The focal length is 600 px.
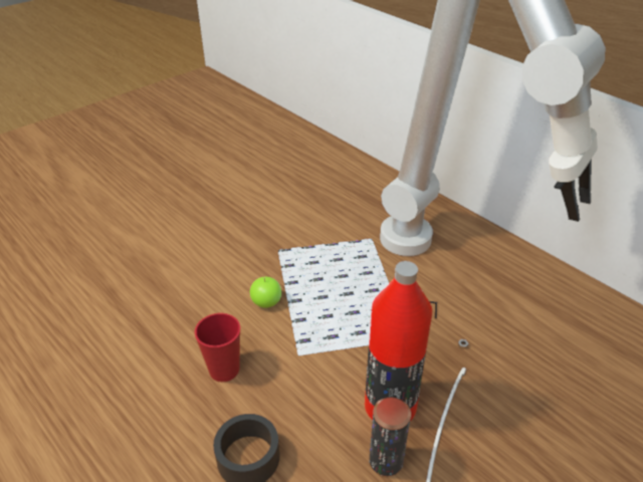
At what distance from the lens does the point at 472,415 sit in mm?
995

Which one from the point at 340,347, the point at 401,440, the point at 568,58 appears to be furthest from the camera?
the point at 340,347

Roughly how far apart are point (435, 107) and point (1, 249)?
96.2 centimetres

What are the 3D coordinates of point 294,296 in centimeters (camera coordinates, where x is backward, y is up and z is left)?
(-120.9, -11.2, 5.3)

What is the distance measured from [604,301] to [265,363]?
2.240ft

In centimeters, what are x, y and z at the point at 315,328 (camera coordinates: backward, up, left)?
(-114.3, -16.6, 1.0)

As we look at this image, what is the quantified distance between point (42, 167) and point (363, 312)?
0.949 metres

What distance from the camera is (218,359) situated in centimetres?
100.0

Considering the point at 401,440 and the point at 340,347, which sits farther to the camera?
the point at 340,347

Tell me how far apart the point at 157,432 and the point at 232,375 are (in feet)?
0.494

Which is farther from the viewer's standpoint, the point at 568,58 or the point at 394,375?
the point at 394,375

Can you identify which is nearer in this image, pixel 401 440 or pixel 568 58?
pixel 568 58

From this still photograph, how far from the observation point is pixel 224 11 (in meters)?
1.834

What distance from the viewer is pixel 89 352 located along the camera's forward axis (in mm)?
1103

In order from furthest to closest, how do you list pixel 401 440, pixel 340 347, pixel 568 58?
1. pixel 340 347
2. pixel 401 440
3. pixel 568 58

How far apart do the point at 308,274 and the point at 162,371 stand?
1.159ft

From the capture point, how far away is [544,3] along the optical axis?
2.700ft

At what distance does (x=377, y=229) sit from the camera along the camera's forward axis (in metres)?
1.372

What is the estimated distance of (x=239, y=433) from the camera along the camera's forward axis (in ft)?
3.137

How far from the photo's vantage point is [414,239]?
1290 mm

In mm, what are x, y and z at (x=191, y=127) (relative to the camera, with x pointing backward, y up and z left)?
(-1731, 325, 370)

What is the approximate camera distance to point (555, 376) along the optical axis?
3.460ft

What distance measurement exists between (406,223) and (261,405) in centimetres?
49.2
